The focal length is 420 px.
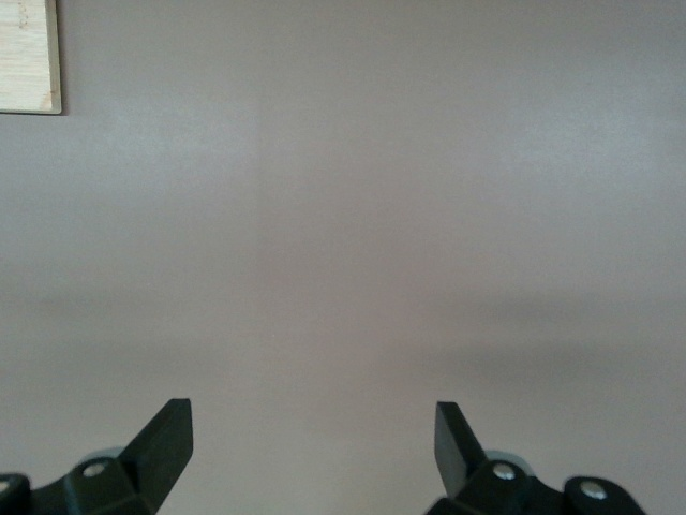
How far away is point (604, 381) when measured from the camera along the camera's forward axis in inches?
20.78

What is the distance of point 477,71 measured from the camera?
0.476 m

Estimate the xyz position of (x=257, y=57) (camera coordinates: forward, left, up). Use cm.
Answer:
(47.9, 10.2, 23.4)

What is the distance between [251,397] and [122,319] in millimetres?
193

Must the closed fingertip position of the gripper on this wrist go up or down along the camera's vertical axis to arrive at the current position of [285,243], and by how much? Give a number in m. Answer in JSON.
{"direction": "up", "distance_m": 0.080}

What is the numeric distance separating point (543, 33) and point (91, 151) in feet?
1.802

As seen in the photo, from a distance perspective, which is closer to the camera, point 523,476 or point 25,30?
point 523,476

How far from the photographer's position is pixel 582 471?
54.6 cm

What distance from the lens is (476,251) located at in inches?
19.95

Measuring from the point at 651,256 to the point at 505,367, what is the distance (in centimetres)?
22.3

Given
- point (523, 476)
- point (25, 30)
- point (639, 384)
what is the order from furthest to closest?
point (639, 384), point (25, 30), point (523, 476)

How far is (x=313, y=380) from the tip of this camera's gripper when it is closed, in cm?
38.5

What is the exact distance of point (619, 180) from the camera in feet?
1.611

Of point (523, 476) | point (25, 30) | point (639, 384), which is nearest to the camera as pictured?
point (523, 476)

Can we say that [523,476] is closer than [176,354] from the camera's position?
Yes

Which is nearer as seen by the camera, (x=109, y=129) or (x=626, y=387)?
(x=109, y=129)

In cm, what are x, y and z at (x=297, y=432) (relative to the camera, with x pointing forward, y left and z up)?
(54.6, 6.4, -22.9)

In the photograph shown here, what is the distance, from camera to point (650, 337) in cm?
51.8

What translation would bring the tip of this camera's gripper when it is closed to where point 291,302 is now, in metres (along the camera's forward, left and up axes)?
(0.357, 0.058, 0.006)

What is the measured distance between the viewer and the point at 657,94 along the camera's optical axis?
0.476 m

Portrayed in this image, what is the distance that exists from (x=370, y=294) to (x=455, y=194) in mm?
159

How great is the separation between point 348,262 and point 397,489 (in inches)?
12.48

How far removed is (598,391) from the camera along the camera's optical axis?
530 millimetres

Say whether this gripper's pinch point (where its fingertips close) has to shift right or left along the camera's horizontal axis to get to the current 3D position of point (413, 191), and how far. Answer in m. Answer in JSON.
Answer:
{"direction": "right", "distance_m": 0.092}

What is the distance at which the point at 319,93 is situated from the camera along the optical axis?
0.483m

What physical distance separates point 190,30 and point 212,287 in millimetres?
303

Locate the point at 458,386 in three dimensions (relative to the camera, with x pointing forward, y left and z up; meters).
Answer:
(0.532, -0.145, -0.164)
